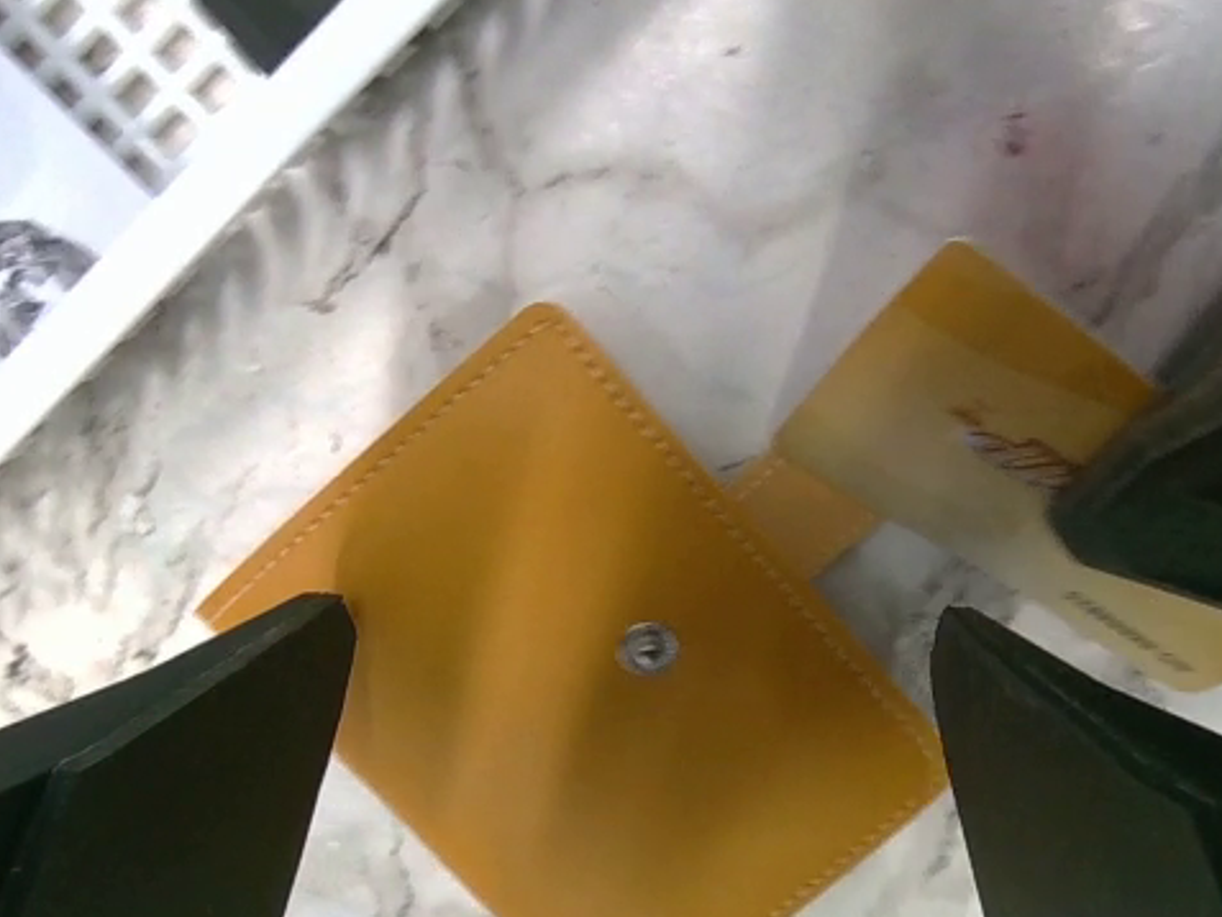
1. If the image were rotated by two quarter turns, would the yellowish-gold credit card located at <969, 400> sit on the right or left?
left
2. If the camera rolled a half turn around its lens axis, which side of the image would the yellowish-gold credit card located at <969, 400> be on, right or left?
left
